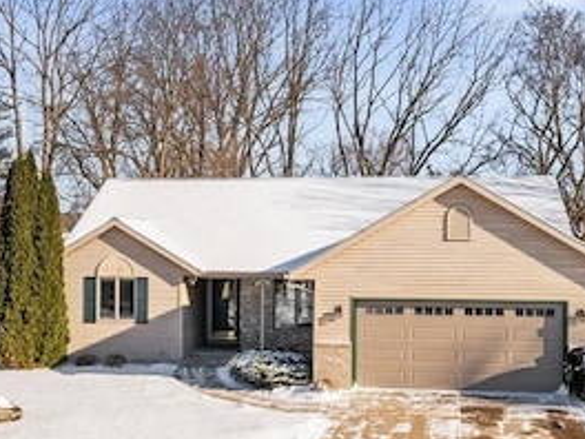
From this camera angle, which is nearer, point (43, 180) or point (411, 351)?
point (411, 351)

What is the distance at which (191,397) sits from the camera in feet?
57.8

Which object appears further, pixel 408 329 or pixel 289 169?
pixel 289 169

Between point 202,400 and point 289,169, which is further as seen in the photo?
point 289,169

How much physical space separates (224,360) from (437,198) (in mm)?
6946

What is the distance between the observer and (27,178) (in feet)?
74.0

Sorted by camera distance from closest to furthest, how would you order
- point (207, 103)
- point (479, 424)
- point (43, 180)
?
point (479, 424) → point (43, 180) → point (207, 103)

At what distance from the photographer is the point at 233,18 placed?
38280mm

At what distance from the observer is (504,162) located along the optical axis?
38253 mm

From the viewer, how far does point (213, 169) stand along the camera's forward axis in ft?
122

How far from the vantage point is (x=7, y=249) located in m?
21.8

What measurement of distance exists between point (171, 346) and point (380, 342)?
18.8ft

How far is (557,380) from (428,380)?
2.66 meters

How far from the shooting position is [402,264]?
1896cm

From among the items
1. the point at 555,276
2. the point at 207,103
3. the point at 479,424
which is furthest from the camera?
the point at 207,103

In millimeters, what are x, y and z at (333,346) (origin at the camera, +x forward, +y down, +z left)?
(18728, 2751, -880)

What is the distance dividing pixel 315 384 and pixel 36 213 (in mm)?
8740

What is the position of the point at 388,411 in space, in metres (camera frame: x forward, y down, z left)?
(16.42, 3.63, -1.82)

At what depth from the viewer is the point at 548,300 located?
60.4ft

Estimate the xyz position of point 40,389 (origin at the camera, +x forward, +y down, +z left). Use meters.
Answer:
(18.57, 3.66, 5.42)

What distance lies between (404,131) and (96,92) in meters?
13.5

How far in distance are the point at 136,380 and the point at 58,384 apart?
5.60 ft

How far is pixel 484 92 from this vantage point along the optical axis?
38886mm
